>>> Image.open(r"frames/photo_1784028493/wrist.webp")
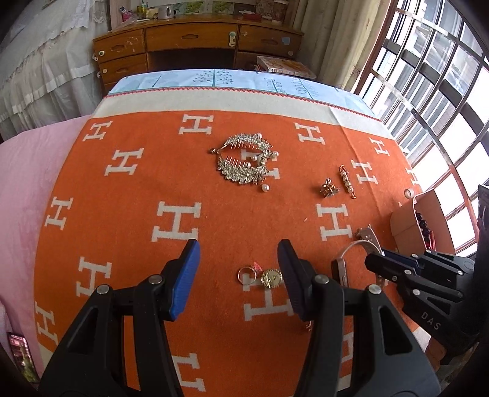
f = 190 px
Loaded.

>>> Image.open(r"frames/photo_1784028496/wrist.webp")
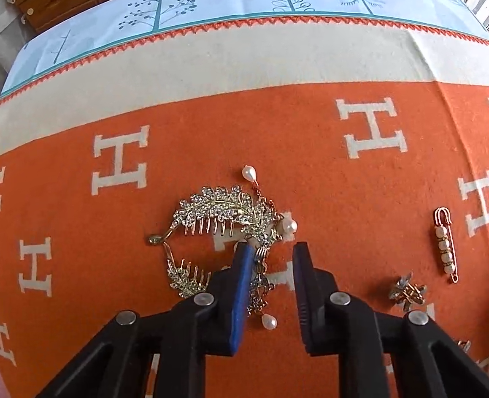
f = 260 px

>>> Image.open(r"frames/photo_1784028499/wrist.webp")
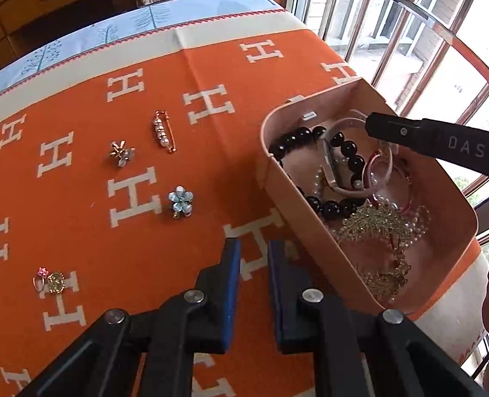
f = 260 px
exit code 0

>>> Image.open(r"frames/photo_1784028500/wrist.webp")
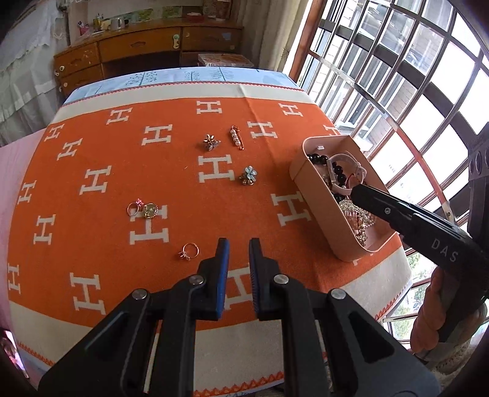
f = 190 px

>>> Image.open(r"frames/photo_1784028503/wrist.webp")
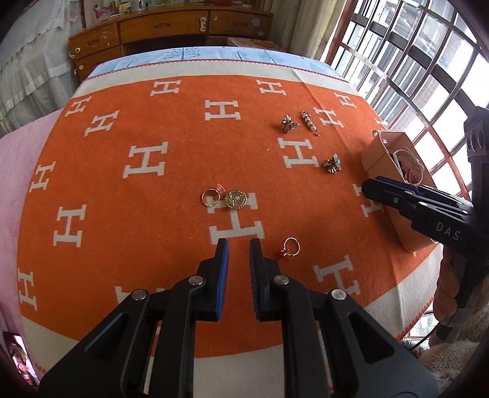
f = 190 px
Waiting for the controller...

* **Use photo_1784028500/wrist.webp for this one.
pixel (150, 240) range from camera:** 7.1 inches.
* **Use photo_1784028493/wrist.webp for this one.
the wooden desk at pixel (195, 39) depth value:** 28.3 inches.
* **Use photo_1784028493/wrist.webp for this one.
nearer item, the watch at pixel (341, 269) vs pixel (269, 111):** The watch at pixel (341, 269).
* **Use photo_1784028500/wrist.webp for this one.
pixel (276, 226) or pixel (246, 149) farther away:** Pixel (246, 149).
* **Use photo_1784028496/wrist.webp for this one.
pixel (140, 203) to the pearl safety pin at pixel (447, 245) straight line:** 7.7 inches.
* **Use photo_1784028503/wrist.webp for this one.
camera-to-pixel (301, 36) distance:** 21.1 inches.
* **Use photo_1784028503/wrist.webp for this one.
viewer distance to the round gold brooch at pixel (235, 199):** 6.7 inches.
